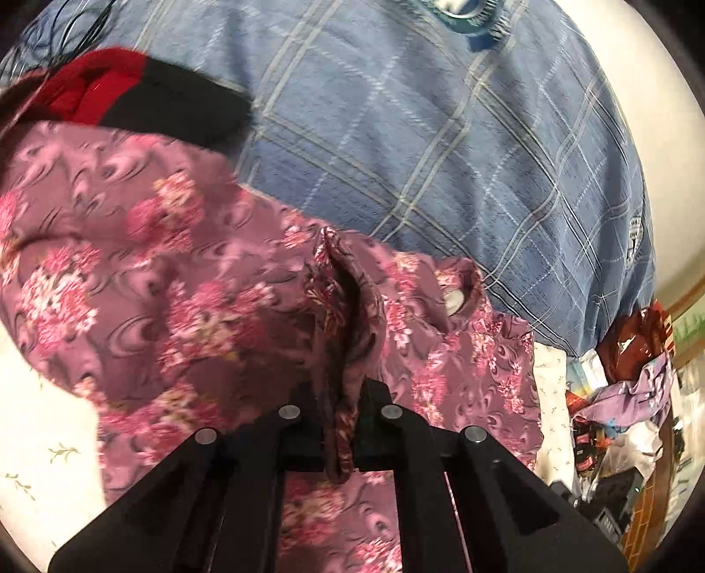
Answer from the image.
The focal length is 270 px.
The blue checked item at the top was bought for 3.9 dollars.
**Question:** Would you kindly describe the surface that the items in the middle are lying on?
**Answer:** They are lying on a cream-coloured surface with a pattern of small leafy sprigs.

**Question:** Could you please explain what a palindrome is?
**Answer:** A palindrome is a word or phrase that reads the same forwards and backwards, such as "level".

**Question:** Estimate the camera's range to the checked pillow at pixel (419, 132).
**Answer:** The depth is 8.0 inches.

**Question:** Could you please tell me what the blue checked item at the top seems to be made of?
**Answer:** Woven cloth

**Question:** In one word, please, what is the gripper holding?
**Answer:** Fabric

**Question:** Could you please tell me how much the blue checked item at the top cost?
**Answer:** 3.9 dollars

